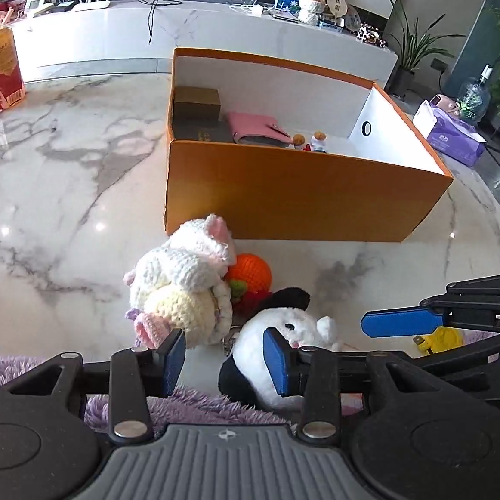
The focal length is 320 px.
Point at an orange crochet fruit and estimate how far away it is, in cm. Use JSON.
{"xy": [250, 269], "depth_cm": 25.9}
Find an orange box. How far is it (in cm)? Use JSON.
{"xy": [379, 180], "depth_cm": 26.6}
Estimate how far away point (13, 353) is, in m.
0.22
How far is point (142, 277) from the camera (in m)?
0.22
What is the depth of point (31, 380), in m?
0.07
